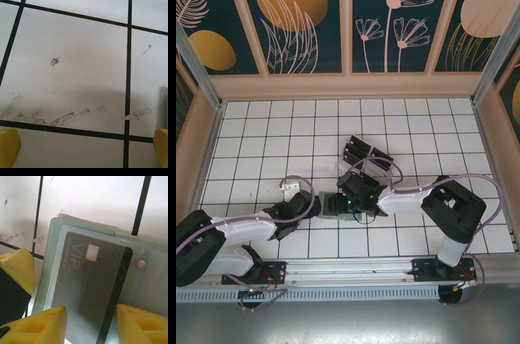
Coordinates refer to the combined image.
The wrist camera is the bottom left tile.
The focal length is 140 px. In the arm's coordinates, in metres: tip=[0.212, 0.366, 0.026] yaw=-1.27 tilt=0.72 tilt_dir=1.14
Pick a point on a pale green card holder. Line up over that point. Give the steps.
Pale green card holder: pixel (47, 263)
Spot straight below the gripper: (96, 309)
Offset right in the picture ≈ -0.049 m
Offset up in the picture ≈ 0.033 m
Picture right, in the arm's axes = (cos(yaw), sin(yaw)) = (cos(-1.27), sin(-1.27)) = (0.296, -0.955)
Picture up, in the arm's axes = (-sin(yaw), cos(yaw)) = (0.955, 0.296)
Move = offset right × picture right + offset up × picture up = -0.049 × (0.296, -0.955) + 0.033 × (0.955, 0.296) = (0.017, 0.057) m
Target = tip + move = (0.212, 0.366) + (0.017, 0.057) = (0.229, 0.423) m
Length of the move = √(0.017² + 0.057²) = 0.059 m
Lined up already (within 0.02 m)? 0.059 ≥ 0.02, so no
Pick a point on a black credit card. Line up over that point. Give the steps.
Black credit card: pixel (91, 277)
Spot straight below the gripper: (96, 309)
Offset right in the picture ≈ -0.002 m
Offset up in the picture ≈ 0.023 m
Picture right, in the arm's axes = (cos(yaw), sin(yaw)) = (cos(-1.27), sin(-1.27)) = (0.296, -0.955)
Picture up, in the arm's axes = (-sin(yaw), cos(yaw)) = (0.955, 0.296)
Move = offset right × picture right + offset up × picture up = -0.002 × (0.296, -0.955) + 0.023 × (0.955, 0.296) = (0.021, 0.009) m
Target = tip + move = (0.212, 0.366) + (0.021, 0.009) = (0.233, 0.375) m
Length of the move = √(0.021² + 0.009²) = 0.023 m
Lined up already (within 0.02 m)? 0.023 ≥ 0.02, so no
